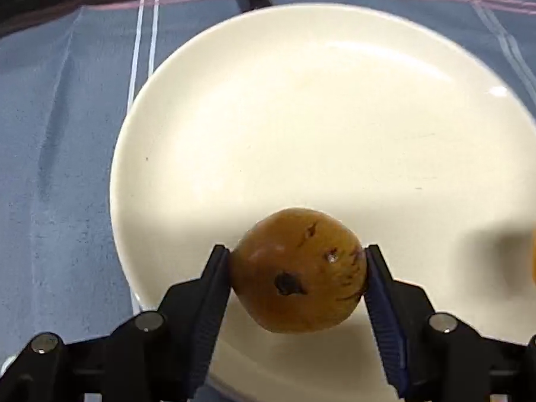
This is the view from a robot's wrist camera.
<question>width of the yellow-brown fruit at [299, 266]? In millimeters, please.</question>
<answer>Something like 43 mm.</answer>
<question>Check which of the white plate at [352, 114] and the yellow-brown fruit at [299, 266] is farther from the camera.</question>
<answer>The white plate, it's more distant.</answer>
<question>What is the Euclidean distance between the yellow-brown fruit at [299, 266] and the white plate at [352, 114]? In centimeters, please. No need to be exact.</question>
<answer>I get 14 cm.</answer>
